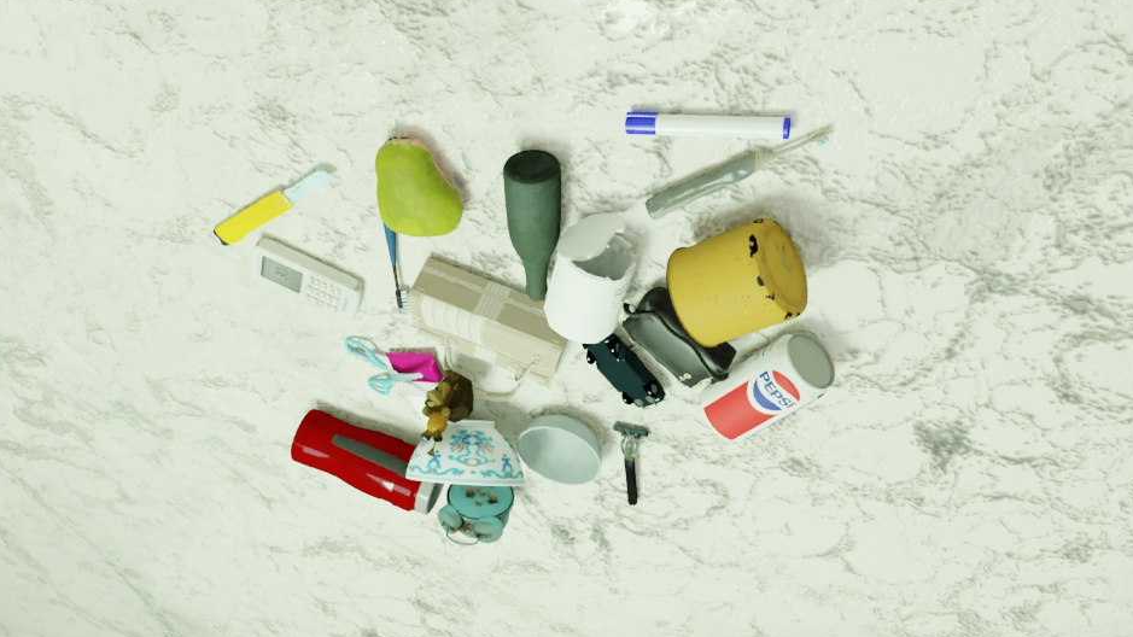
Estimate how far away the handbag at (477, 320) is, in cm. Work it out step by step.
Edge pixels: (411, 284), (561, 357)
True span parallel to the image plane ~ 19.1 cm
Apparent span = sqrt((561 - 411)**2 + (357 - 284)**2) = 167 px
Focal length ~ 1110 px
Distance = focal length * true span / apparent span = 1110 * 19.1 / 167 = 127.0 cm
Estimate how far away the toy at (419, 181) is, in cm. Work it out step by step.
Edge pixels: (415, 140), (415, 236)
True span parallel to the image plane ~ 9.7 cm
Apparent span = 236 - 140 = 96 px
Distance = focal length * true span / apparent span = 1110 * 9.7 / 96 = 112.2 cm
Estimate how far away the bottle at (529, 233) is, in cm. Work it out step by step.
Edge pixels: (530, 149), (537, 300)
True span parallel to the image plane ~ 15.1 cm
Apparent span = sqrt((537 - 530)**2 + (300 - 149)**2) = 151 px
Distance = focal length * true span / apparent span = 1110 * 15.1 / 151 = 111.0 cm
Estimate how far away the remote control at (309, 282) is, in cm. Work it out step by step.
Edge pixels: (254, 252), (361, 301)
True span parallel to the image plane ~ 13.9 cm
Apparent span = sqrt((361 - 254)**2 + (301 - 252)**2) = 118 px
Distance = focal length * true span / apparent span = 1110 * 13.9 / 118 = 130.8 cm
